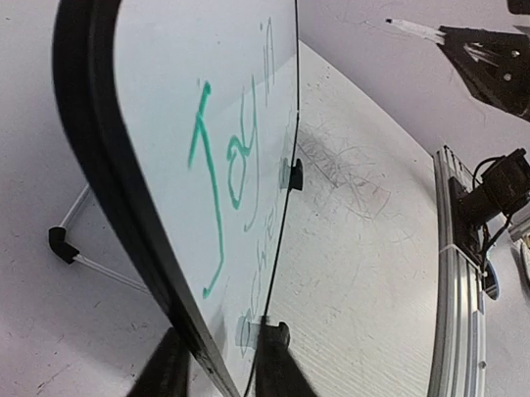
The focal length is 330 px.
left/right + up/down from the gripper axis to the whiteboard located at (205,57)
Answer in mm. 5 mm to the left / 79 mm up
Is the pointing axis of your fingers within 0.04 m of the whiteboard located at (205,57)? nope
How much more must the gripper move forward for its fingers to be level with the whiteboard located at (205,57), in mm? 13 mm
